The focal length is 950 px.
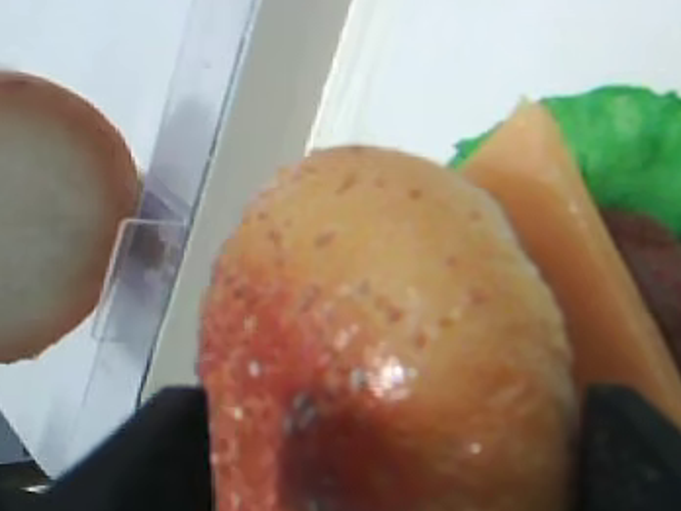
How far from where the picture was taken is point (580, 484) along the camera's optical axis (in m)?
0.12

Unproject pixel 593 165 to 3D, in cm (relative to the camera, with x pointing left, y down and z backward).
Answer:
(-4.7, -1.7, -17.6)

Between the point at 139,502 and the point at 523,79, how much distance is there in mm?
158

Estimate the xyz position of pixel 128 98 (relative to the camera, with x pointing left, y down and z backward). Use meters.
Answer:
(0.079, -0.058, -0.362)

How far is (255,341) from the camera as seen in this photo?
0.411ft

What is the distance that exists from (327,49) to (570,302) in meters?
0.15

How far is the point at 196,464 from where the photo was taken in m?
0.11

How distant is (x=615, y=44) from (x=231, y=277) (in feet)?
0.38

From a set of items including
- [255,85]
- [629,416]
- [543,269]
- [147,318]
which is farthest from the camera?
[147,318]

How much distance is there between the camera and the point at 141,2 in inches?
14.00

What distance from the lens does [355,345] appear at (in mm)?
113

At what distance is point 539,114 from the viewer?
0.15 m

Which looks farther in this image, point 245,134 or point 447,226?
point 245,134

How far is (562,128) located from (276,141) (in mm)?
114

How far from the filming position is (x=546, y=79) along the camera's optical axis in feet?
0.71

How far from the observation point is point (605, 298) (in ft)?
0.46

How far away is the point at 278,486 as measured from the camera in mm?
121

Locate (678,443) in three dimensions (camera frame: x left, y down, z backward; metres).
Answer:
(-0.035, 0.020, -0.098)

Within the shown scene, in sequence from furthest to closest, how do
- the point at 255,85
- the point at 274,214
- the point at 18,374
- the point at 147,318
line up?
the point at 18,374 > the point at 147,318 > the point at 255,85 > the point at 274,214

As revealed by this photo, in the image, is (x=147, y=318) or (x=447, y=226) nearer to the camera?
(x=447, y=226)

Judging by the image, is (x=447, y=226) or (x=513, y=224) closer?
(x=447, y=226)

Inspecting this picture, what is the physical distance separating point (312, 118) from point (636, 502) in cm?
19.7

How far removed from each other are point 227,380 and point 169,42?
235mm
